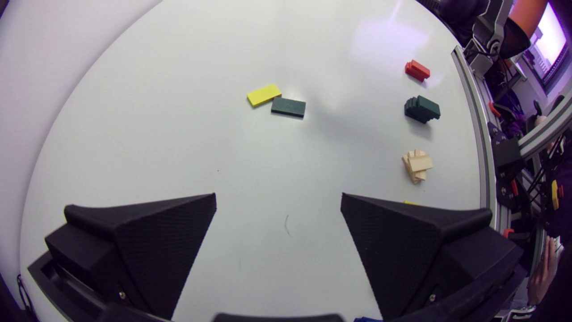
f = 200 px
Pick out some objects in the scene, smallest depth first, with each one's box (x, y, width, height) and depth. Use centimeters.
- light wooden block: [408, 155, 25, 17]; 21.0 cm
- dark green domino block: [417, 95, 23, 24]; 23.1 cm
- dark green domino block: [414, 101, 26, 18]; 23.5 cm
- dark green domino block: [271, 97, 35, 21]; 25.4 cm
- yellow domino block: [247, 84, 35, 23]; 25.7 cm

